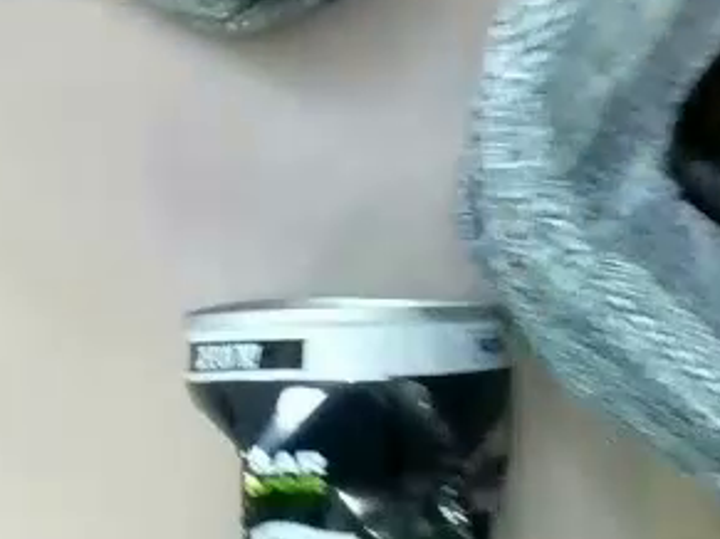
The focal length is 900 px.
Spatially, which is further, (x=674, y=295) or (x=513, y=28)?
(x=674, y=295)

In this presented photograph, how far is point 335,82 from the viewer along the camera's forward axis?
17.6 centimetres

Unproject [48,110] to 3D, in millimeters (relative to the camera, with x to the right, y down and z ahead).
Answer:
(-66, -35, 183)

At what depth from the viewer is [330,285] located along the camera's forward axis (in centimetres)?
17.7

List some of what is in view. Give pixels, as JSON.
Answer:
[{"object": "Bottle basket", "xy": [617, 250]}]

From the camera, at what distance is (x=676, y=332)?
99 millimetres

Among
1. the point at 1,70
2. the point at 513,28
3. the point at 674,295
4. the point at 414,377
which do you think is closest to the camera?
the point at 513,28

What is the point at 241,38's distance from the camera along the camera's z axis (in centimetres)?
17.9

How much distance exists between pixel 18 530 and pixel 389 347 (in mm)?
112

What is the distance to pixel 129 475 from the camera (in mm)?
182

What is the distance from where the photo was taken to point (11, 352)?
185 mm

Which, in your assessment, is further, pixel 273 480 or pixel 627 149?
pixel 627 149

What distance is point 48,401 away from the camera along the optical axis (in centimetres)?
18.4

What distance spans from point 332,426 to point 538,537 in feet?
0.235

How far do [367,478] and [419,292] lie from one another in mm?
57

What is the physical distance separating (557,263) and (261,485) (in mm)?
55

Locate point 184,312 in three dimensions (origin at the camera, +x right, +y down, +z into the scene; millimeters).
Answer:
(-36, 8, 180)

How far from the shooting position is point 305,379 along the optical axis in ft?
0.400
